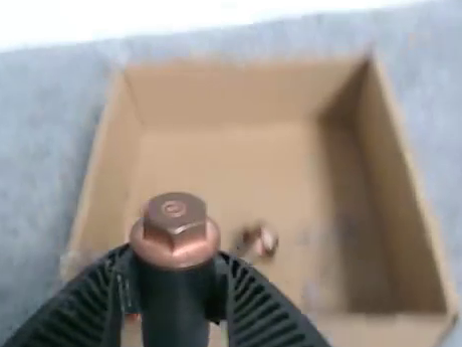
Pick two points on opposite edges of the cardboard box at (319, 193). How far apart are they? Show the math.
Actual size ≈ 17.4 cm
Endpoints: (105, 111), (440, 240)
Apparent size = sqrt((440 - 105)^2 + (240 - 111)^2) = 359 px
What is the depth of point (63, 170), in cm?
29.7
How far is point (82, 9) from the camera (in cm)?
37.6
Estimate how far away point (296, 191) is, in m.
0.268
